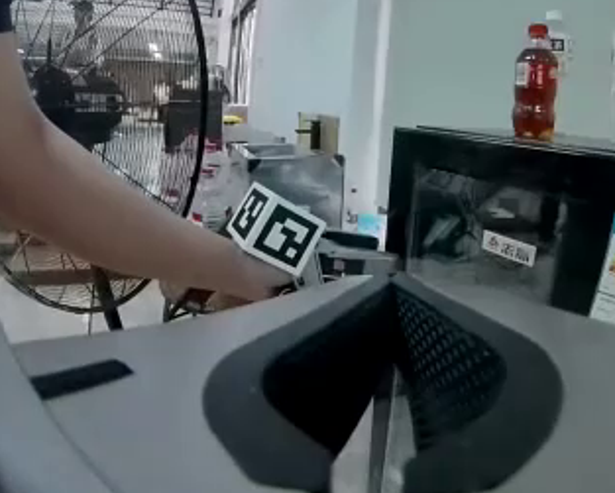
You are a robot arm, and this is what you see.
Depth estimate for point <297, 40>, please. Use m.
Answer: 1.94 m
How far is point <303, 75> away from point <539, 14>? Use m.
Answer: 1.63 m
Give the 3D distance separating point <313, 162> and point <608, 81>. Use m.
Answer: 1.34 m
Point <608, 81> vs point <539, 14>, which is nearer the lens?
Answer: Point <608, 81>
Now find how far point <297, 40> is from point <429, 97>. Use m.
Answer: 1.34 m
